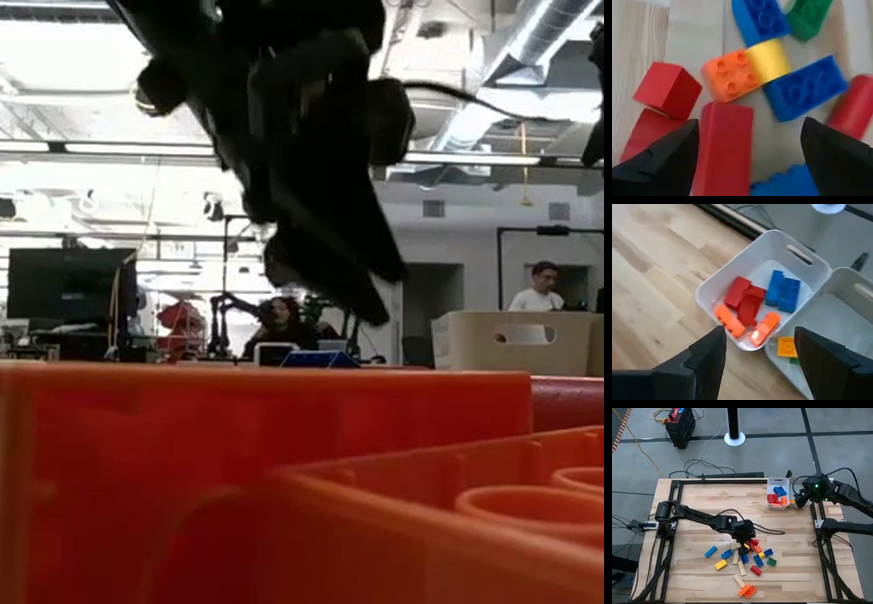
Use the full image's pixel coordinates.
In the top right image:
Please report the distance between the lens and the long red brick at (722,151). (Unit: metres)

0.137 m

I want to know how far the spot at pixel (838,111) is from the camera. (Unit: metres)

0.198 m

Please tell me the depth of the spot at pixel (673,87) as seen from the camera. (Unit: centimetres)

14.2 cm

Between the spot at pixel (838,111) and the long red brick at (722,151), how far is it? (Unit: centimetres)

11.2 cm

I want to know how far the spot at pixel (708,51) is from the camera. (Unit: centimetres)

17.6 cm

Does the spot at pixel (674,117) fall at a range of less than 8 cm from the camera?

no

